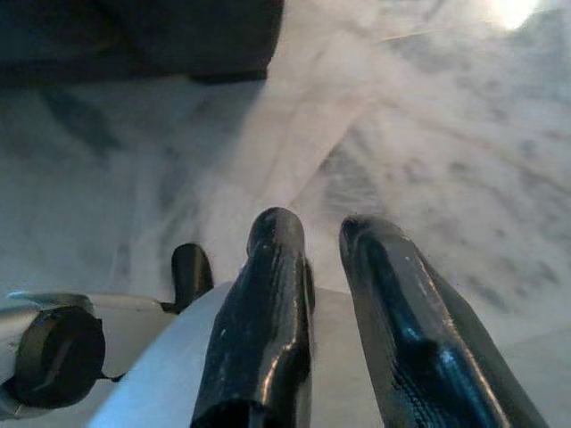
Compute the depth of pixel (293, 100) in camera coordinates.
Approximately 64.0 centimetres

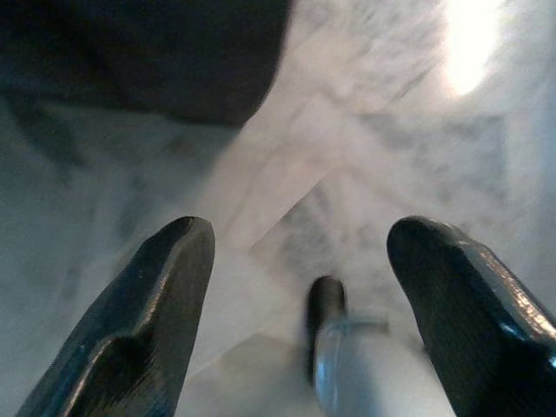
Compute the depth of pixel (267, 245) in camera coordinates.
Approximately 64.5 centimetres

